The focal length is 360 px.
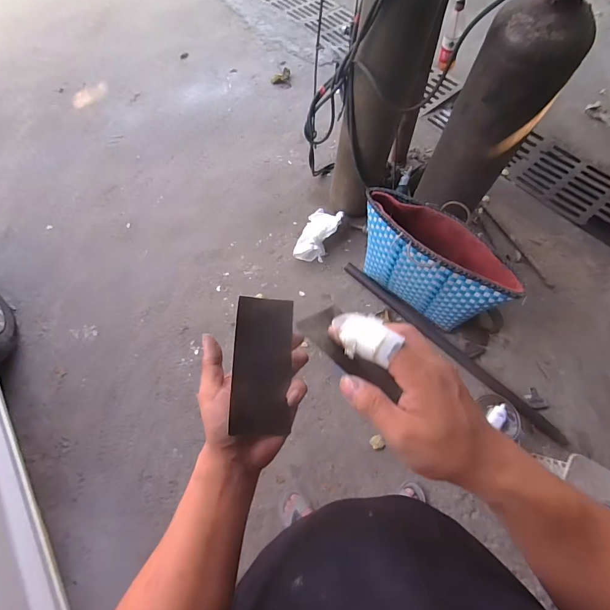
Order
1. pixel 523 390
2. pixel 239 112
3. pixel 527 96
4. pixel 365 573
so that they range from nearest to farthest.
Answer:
pixel 365 573 < pixel 527 96 < pixel 523 390 < pixel 239 112

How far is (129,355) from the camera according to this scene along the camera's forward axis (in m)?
1.461

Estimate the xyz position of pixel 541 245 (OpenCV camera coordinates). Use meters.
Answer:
(1.077, -0.278, 1.628)

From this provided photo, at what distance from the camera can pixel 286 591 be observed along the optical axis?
0.296 m

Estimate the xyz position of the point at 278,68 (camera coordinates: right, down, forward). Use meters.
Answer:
(-0.179, -1.572, 2.299)

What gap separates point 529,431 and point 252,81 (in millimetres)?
2426

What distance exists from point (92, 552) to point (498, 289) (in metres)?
1.584

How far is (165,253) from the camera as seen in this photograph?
168.4 cm

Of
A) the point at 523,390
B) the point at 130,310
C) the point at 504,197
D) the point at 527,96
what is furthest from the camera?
the point at 504,197

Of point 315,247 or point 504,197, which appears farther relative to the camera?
point 504,197

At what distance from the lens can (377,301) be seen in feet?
5.026

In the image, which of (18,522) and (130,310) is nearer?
(18,522)

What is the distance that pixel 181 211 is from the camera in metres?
1.810

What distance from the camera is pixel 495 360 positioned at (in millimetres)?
1443

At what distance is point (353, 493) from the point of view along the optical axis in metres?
1.265

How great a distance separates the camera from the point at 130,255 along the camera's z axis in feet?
5.512

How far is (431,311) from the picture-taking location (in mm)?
1395

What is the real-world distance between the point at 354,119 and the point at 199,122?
124.7cm

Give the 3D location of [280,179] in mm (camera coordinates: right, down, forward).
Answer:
(-131, -672, 1874)

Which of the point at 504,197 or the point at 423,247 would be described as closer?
the point at 423,247

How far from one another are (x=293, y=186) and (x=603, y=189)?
1.593 m

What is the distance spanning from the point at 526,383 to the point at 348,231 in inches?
39.04

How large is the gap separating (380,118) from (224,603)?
1.315 meters
